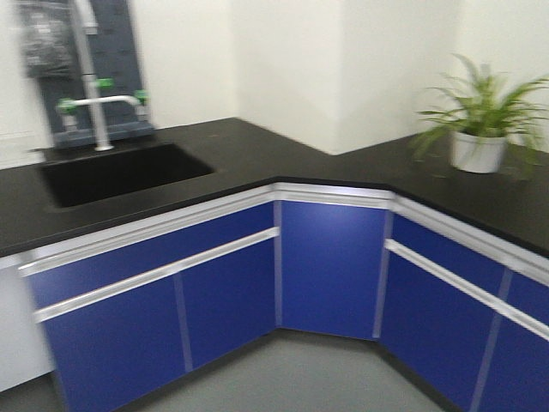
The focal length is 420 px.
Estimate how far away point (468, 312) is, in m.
1.216
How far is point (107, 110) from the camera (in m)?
1.752
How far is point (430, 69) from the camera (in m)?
1.843
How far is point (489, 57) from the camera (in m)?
1.643
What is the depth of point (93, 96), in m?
1.658
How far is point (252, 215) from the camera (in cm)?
148.7
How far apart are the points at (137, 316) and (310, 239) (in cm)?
62.9
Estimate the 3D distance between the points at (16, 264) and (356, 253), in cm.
103.5
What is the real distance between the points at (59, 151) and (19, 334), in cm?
76.0
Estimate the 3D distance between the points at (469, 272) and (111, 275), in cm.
102.4
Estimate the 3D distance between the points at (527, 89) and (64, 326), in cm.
173.2
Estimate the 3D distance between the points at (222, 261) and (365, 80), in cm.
87.0
